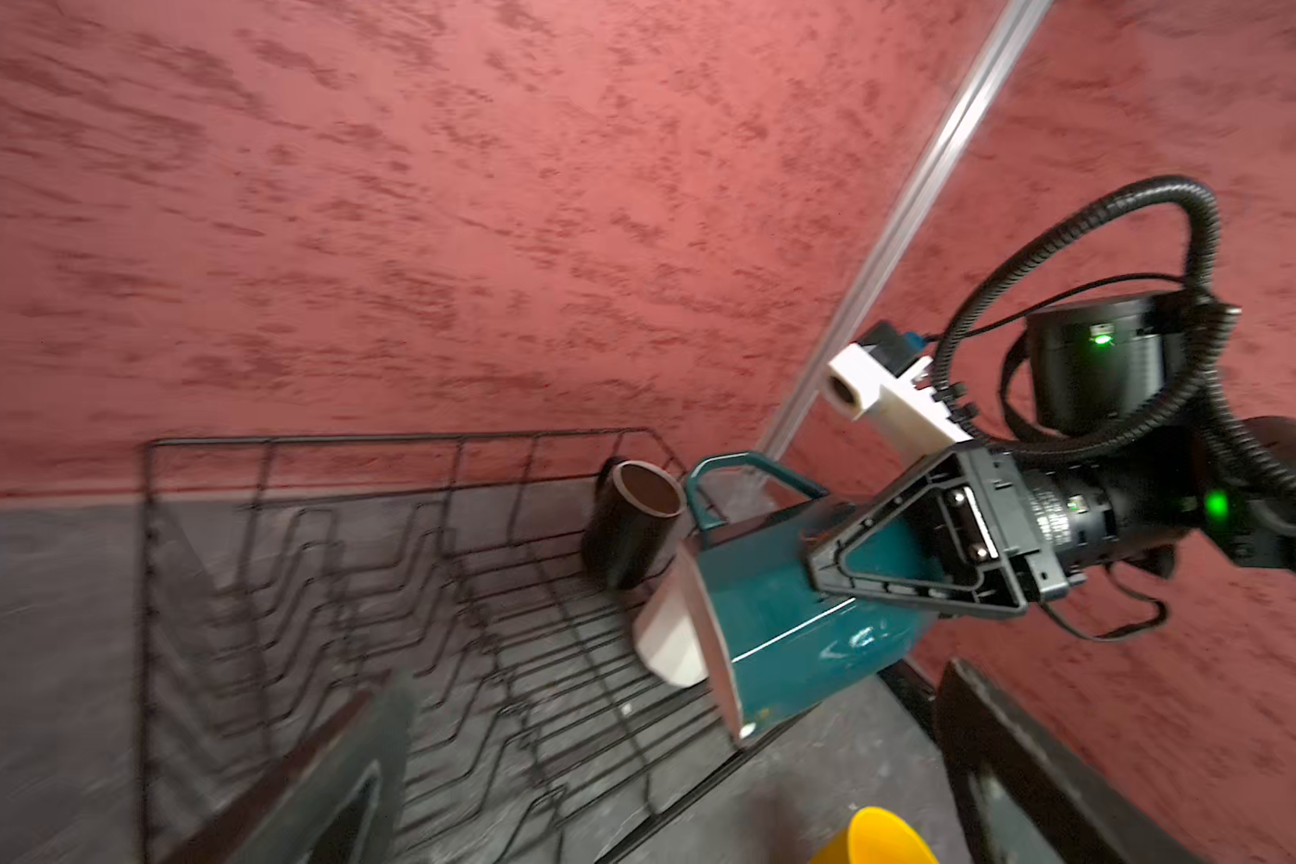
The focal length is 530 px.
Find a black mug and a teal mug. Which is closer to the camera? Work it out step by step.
Black mug: pixel (642, 501), depth ≈ 53.7 cm
Teal mug: pixel (787, 641), depth ≈ 21.2 cm
Comparison: 21.2 < 53.7
Answer: teal mug
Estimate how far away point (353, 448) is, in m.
0.53
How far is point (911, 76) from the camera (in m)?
0.68
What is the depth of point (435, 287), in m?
0.49
